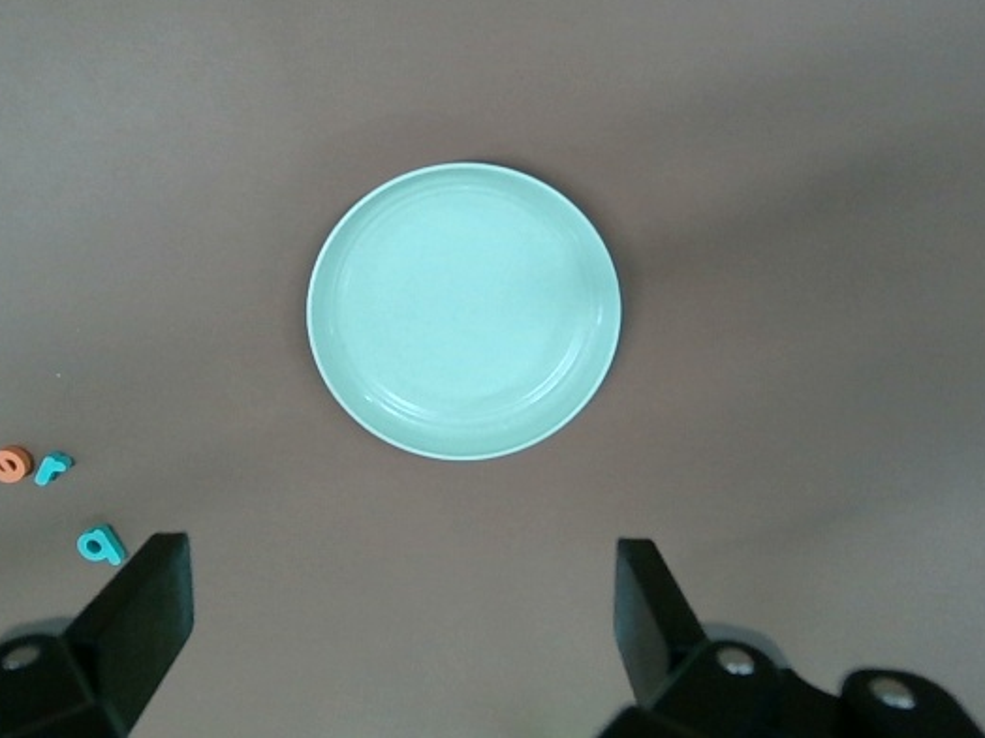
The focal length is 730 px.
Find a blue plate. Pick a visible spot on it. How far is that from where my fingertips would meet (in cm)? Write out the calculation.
Where the fingertips would meet: at (409, 554), depth: about 16.4 cm
Blue plate: at (463, 297), depth: about 47.8 cm
Ahead = object depth - fingertip depth = 47.8 - 16.4 = 31.4 cm
Right of the fingertips: about 1.4 cm
Down from the fingertips: about -5.5 cm
Straight-line distance = sqrt(ahead^2 + right^2 + down^2) = sqrt(31.4^2 + 1.4^2 + (-5.5)^2) = 31.9 cm
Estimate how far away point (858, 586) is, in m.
0.550
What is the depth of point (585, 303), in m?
0.473
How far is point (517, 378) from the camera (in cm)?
49.4
